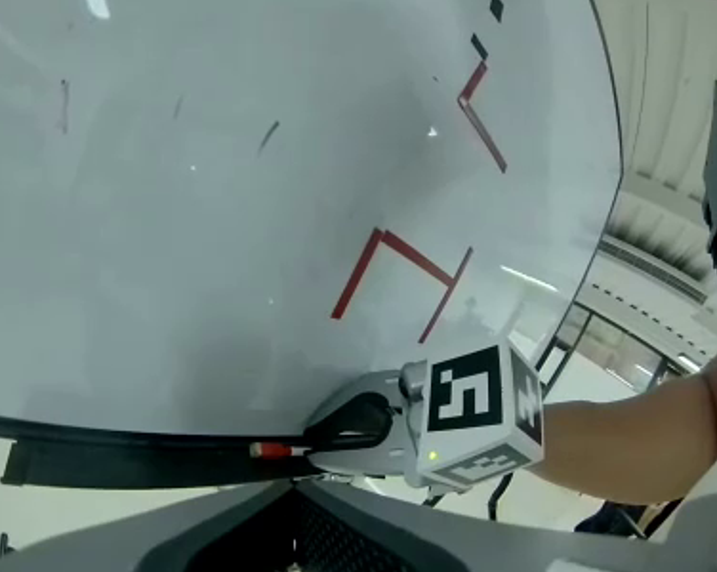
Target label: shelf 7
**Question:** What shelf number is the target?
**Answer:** Shelf 7

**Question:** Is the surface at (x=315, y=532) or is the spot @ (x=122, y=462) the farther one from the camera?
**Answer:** The spot @ (x=122, y=462) is the more distant one.

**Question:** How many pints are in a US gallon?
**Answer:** 8 pints

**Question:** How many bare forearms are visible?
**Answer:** There is one bare forearm, at the right.

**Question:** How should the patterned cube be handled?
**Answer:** Hold it by its edges and avoid covering or scratching the printed patterns.

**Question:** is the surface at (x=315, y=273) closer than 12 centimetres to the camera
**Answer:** Nope

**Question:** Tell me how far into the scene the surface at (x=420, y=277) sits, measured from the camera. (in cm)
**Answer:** I'd say 29.7 centimetres.

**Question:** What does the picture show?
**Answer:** A wide-angle view shows a glossy pale surface with red and dark strips on it, a device with a cube of black-and-white square patterns, and a person's forearm at the right.

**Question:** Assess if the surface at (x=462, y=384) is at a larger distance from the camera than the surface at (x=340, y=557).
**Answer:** Yep

